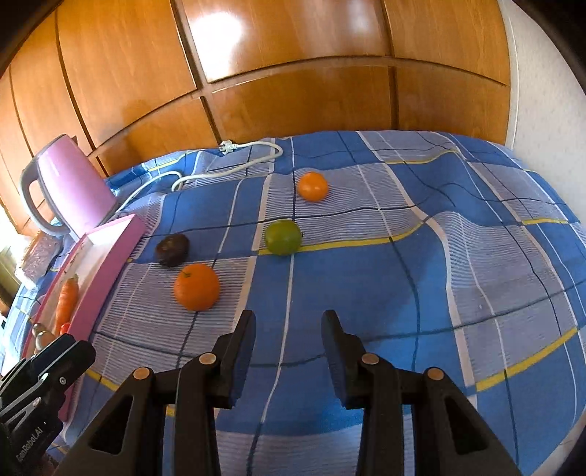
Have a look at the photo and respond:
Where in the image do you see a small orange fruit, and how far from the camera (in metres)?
(312, 185), 0.239 metres

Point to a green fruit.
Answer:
[282,237]

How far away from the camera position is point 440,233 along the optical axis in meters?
0.150

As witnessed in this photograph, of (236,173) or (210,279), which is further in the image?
(236,173)

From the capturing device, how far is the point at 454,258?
0.483ft

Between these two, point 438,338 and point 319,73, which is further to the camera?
point 319,73

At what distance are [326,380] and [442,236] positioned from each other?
0.137m

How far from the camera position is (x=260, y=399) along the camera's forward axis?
11.6 cm

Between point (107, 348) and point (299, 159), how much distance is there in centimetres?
35.5

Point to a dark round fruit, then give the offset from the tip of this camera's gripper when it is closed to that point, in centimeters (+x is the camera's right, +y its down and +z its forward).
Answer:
[173, 250], offset (-12.1, -4.2, 8.6)

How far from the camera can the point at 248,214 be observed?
259mm

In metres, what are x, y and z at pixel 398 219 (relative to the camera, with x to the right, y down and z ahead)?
(0.112, -0.037, 0.206)

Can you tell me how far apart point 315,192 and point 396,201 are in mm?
92

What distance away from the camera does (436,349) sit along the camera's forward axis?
11.2cm

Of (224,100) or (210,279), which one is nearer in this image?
(210,279)

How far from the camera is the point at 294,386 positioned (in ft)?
0.388

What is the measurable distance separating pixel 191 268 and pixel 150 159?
1.520 ft

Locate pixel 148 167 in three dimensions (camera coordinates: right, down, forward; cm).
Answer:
(-33.8, -21.4, 44.4)

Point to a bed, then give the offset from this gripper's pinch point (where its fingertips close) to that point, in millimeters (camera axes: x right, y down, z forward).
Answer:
[476,256], offset (170, -36, 22)

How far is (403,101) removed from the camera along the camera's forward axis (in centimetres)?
34.2

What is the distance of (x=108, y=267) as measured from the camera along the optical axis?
21.2cm
